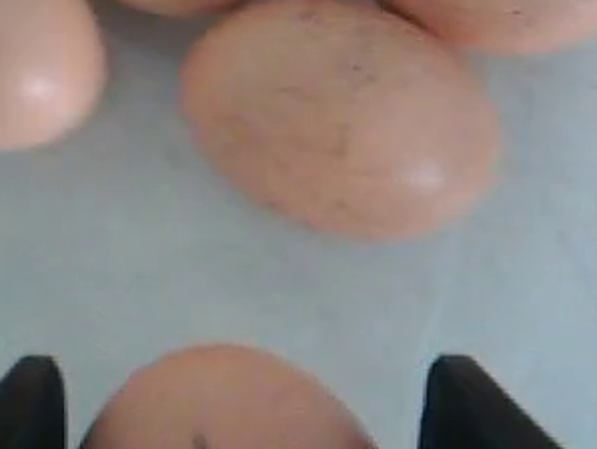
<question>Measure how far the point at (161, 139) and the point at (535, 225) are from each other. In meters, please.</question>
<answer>It comes to 0.082 m.</answer>
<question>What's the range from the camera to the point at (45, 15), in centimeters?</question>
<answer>That's 17.1 cm.</answer>
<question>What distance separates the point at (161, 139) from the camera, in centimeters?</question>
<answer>The point at (161, 139) sits about 20.9 cm away.</answer>
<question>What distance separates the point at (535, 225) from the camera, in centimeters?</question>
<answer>The depth is 21.2 cm.</answer>
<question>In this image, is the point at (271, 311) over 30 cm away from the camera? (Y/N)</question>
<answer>N.</answer>
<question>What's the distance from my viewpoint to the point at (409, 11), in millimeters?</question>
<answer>The depth is 174 mm.</answer>
